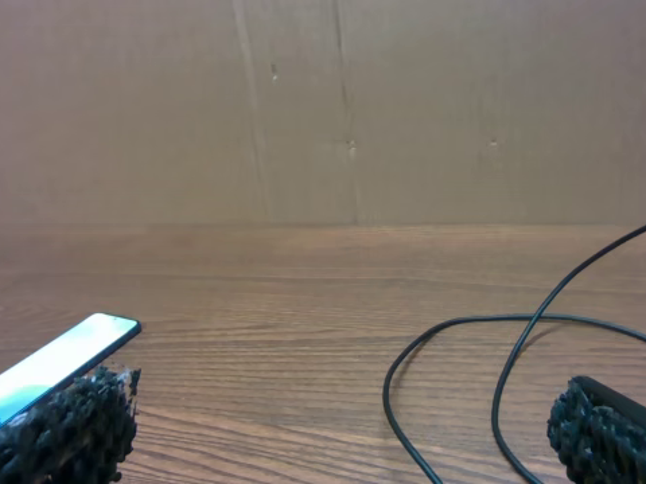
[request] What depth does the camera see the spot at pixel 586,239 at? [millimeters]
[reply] 514mm
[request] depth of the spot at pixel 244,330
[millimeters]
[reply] 452mm
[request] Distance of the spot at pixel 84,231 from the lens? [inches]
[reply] 31.8in
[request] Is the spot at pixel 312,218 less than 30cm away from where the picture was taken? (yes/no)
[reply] No
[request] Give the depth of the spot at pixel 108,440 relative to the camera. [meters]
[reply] 0.089m
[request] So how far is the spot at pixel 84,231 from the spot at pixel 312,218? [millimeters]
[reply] 429mm
